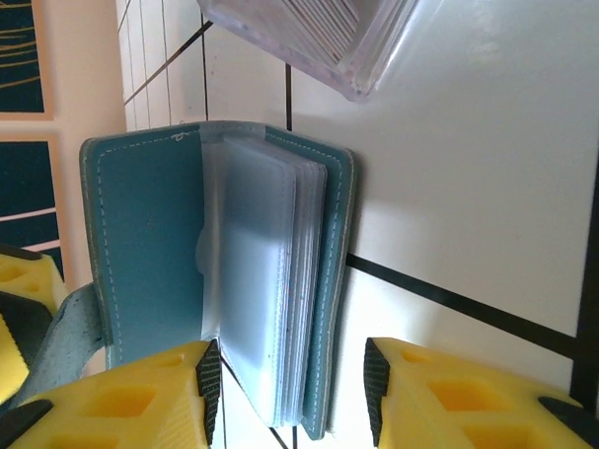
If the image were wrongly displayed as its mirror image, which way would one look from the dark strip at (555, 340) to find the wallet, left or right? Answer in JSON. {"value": "right"}
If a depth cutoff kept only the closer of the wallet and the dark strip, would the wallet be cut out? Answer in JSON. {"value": "yes"}
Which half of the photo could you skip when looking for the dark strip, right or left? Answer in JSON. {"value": "left"}
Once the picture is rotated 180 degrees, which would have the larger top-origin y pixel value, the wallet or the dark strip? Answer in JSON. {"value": "the wallet"}
